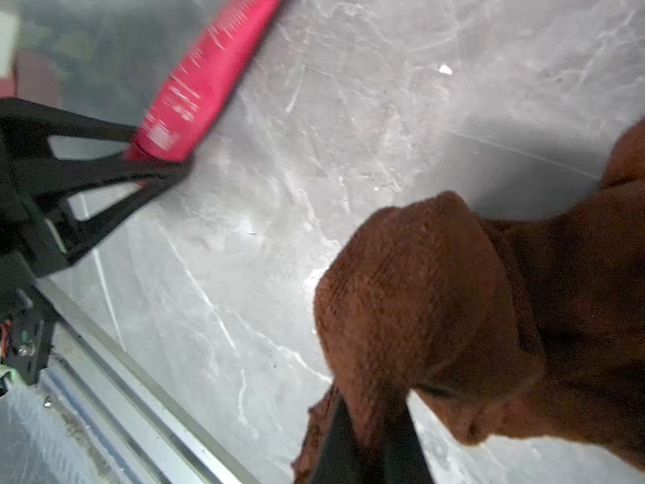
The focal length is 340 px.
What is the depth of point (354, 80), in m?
0.177
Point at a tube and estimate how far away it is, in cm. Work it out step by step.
Location: (212, 69)
Edges: (186, 53), (236, 84)
Size in the image = √((236 − 186)² + (84 − 53)²) = 59 px
Actual size ≈ 3.3 cm
Distance = focal length × actual size / size in the image = 340 × 3.3 / 59 = 19.0 cm
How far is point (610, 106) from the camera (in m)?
0.125
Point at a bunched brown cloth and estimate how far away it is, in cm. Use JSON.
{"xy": [596, 262], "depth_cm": 10.6}
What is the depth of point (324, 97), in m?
0.185
